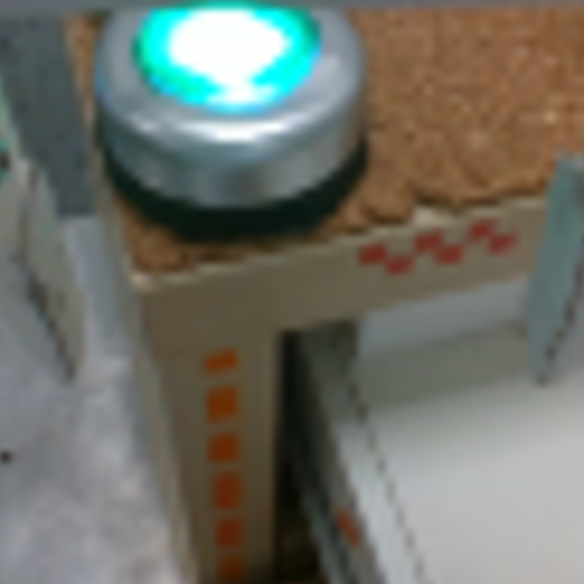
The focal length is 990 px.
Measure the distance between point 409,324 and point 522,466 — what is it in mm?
64

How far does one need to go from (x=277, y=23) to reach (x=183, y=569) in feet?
1.294

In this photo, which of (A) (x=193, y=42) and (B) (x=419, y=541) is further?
(B) (x=419, y=541)

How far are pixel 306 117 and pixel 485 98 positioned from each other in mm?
76

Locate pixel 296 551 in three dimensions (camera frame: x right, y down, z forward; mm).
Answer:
(2, 120, 455)

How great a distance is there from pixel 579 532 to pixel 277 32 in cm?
19.5

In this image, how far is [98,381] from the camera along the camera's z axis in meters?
0.751

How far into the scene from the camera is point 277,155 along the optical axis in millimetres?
238

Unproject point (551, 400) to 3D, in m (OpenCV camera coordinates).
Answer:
(0.095, 0.040, 0.361)

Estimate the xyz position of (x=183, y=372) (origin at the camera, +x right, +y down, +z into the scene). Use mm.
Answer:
(-32, 24, 296)

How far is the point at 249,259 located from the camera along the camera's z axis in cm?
26.0

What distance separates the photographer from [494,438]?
352 mm

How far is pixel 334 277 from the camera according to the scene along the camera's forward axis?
276mm

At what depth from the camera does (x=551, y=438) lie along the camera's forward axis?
1.155ft

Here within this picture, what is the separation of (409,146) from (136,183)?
0.255 ft

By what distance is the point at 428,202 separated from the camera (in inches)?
10.63

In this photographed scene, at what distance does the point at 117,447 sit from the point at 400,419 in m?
0.404

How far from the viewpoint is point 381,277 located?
28.2 centimetres

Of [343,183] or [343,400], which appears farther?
[343,400]

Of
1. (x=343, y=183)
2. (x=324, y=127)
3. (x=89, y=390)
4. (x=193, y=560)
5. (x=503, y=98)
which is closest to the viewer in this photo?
(x=324, y=127)

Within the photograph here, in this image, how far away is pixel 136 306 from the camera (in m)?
0.276

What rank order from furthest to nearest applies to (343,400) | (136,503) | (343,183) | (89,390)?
(89,390) → (136,503) → (343,400) → (343,183)
